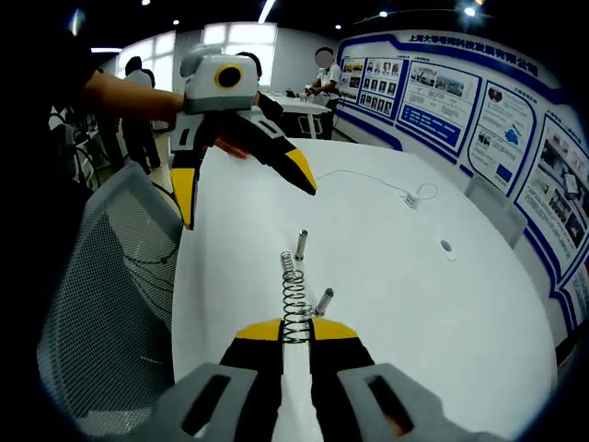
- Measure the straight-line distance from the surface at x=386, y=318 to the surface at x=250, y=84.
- About 13.9 inches.
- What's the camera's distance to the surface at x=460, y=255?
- About 14.9 inches.
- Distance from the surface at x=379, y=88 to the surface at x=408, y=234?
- About 129.0 inches.
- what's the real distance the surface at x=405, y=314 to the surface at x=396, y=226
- About 9.1 inches.
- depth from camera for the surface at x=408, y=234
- About 16.1 inches.
